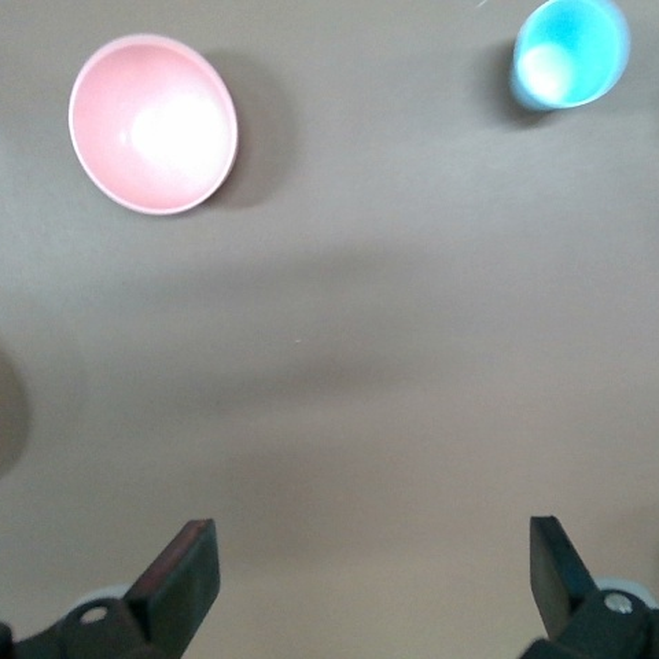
(1) Estimate how far from the lens the pale pink plate is. Give it in inches.
Solution: 18.4
(2) How wide is the pale pink plate from the gripper's point of view in inches?
Solution: 5.3
